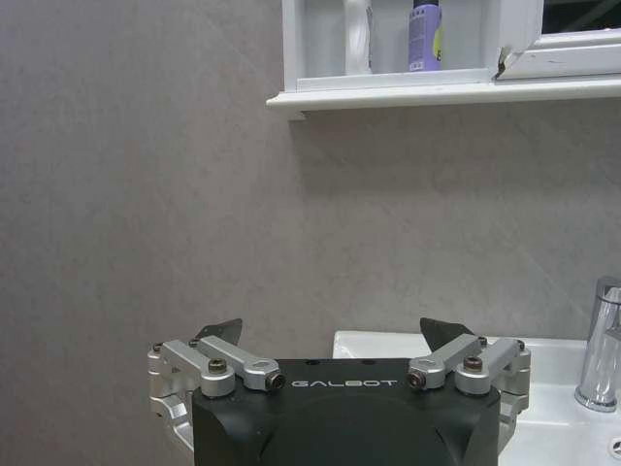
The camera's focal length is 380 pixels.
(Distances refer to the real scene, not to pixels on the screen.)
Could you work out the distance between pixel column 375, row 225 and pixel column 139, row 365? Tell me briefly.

0.548 m or so.

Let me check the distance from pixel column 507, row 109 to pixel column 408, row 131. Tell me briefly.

Looks like 0.151 m.

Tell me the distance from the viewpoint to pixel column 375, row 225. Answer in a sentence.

I'd estimate 0.641 m.

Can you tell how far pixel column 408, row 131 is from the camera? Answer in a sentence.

It's 0.607 m away.

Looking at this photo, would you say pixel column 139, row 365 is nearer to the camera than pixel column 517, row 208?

no

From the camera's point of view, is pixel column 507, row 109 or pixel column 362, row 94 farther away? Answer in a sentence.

Pixel column 507, row 109 sits farther back.

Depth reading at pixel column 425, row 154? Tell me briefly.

0.609 m, roughly.

